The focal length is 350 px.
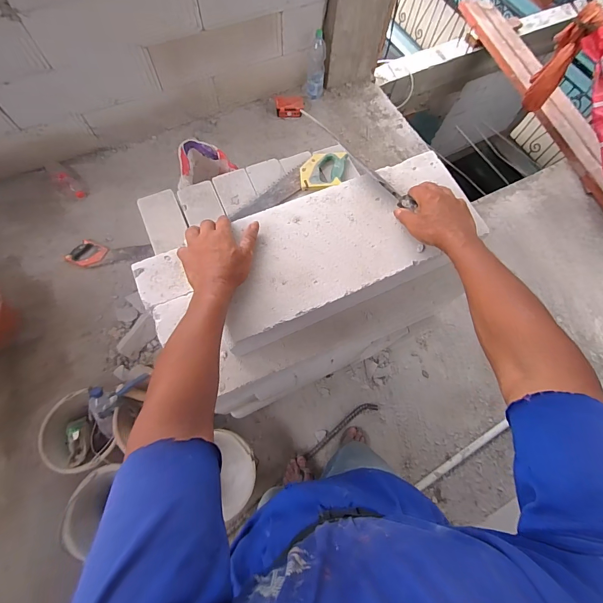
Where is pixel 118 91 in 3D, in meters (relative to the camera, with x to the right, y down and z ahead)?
(-0.808, -0.932, 1.499)

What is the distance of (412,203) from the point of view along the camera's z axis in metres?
0.570

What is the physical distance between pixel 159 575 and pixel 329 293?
0.391 metres

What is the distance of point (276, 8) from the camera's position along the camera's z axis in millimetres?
1438

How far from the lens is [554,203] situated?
67.64 inches

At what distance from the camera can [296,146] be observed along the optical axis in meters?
1.751

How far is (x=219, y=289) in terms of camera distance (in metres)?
0.484

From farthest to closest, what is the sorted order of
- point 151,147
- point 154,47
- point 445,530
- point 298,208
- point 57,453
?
point 151,147 > point 154,47 > point 57,453 > point 298,208 > point 445,530

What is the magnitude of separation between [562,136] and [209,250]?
7.275 ft

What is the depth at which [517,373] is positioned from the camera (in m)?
0.369

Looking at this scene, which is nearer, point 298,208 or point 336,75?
point 298,208

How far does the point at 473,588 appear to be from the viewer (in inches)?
8.60

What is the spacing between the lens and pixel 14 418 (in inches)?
50.70

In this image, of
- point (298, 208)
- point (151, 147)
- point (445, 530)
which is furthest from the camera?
point (151, 147)

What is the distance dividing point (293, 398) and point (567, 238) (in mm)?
1522

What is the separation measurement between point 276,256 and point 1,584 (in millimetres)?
1427

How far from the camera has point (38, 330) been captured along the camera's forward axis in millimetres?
1417

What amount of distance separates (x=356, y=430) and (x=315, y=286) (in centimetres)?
92.4

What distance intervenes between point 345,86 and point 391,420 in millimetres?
1776

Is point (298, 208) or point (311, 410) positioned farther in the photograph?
point (311, 410)

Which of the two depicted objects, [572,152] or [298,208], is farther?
[572,152]

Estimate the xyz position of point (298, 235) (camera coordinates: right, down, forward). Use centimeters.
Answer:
(-0.5, -11.4, 58.3)

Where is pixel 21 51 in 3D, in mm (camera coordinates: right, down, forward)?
(-987, -885, 1195)
